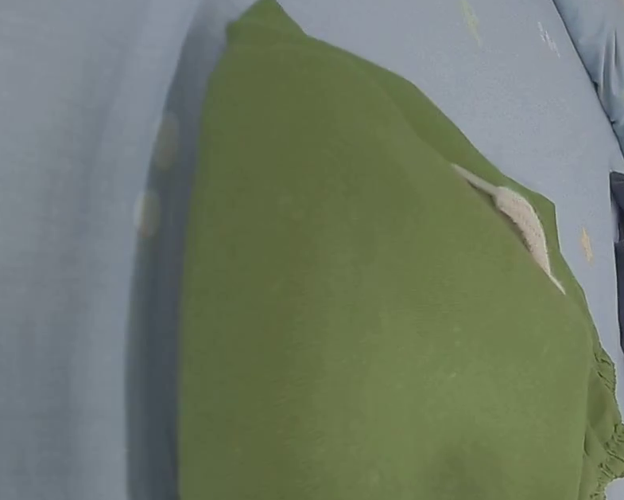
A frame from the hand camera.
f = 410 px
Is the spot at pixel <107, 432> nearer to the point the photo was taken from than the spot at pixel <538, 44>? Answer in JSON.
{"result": true}

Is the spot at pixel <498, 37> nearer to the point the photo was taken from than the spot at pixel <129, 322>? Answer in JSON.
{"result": false}

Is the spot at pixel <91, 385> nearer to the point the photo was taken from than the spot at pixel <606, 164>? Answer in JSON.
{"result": true}

